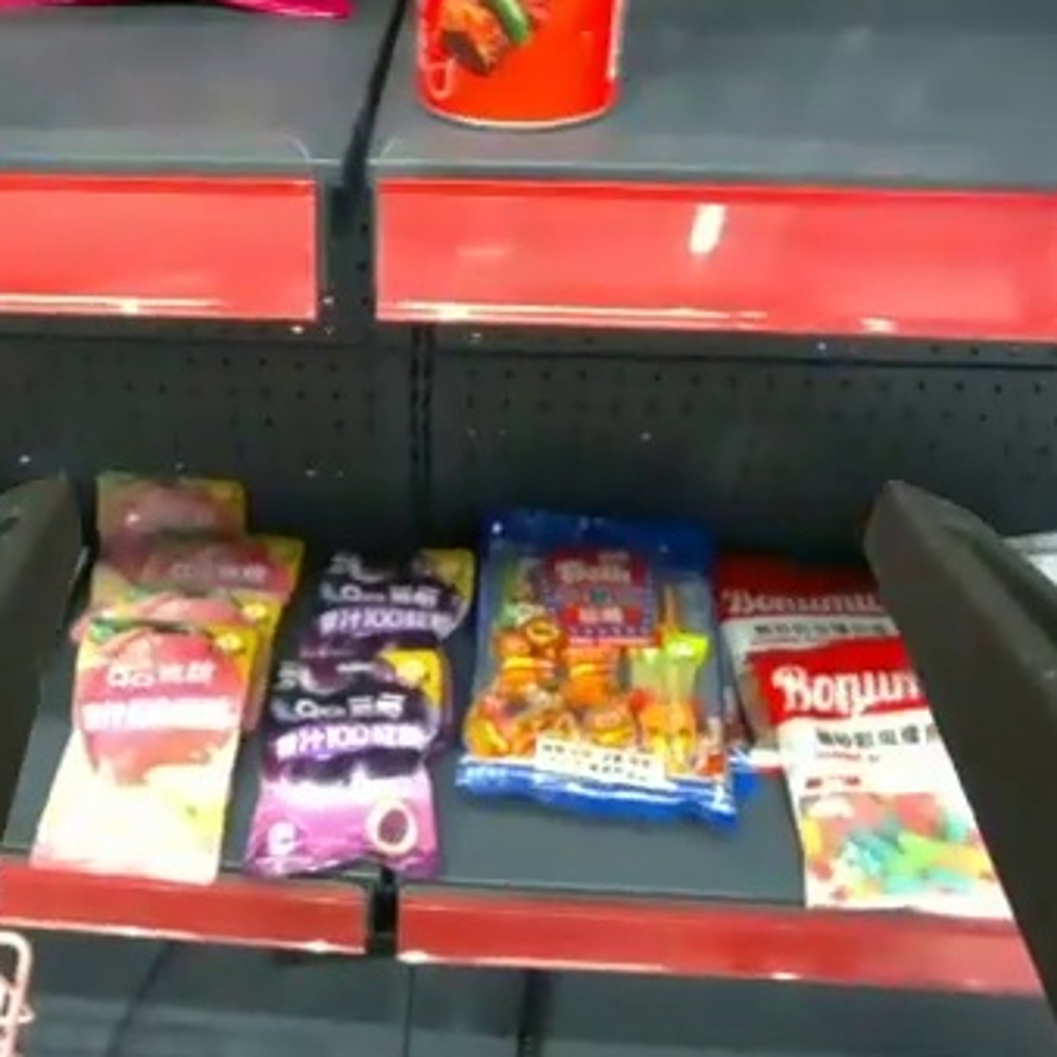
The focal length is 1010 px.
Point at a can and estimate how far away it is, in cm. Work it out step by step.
Pixel: (519, 38)
Opposite edges: (419, 54), (615, 54)
Apparent size = 615 - 419 = 196 px
Real size ≈ 6.0 cm
Distance from the camera = focal length * real size / apparent size = 1010 * 6.0 / 196 = 30.9 cm
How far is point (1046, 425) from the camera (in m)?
0.684
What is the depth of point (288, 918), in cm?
57.6
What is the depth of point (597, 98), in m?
0.309
